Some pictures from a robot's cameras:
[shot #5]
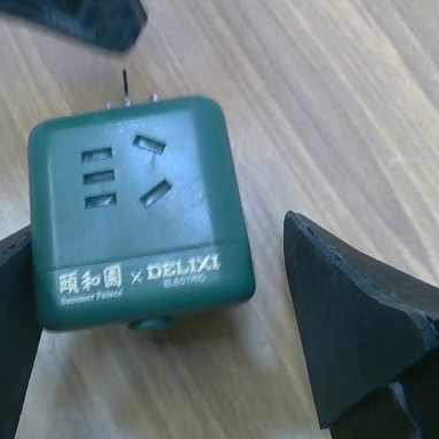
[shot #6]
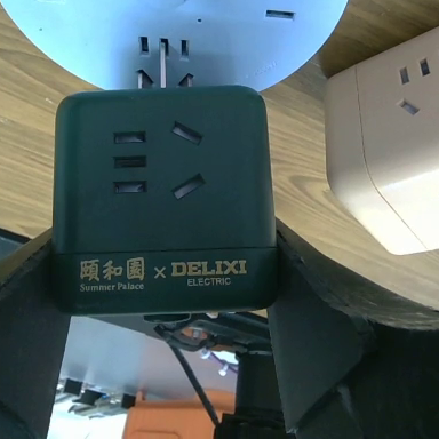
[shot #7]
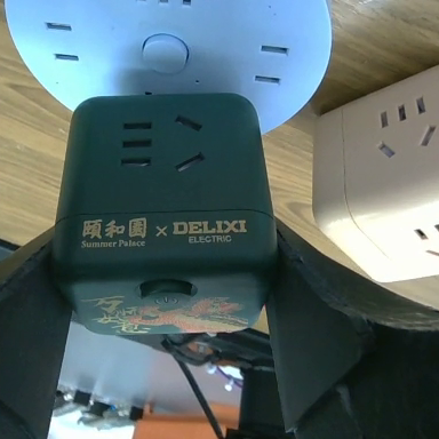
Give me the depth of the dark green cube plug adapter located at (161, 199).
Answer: The distance from the camera to the dark green cube plug adapter located at (161, 199) is 11 centimetres.
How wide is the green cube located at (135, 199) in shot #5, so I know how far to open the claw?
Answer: Width-wise, the green cube located at (135, 199) in shot #5 comes in at 5 centimetres.
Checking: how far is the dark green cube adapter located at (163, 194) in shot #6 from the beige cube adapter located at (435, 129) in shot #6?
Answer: The straight-line distance between the dark green cube adapter located at (163, 194) in shot #6 and the beige cube adapter located at (435, 129) in shot #6 is 8 centimetres.
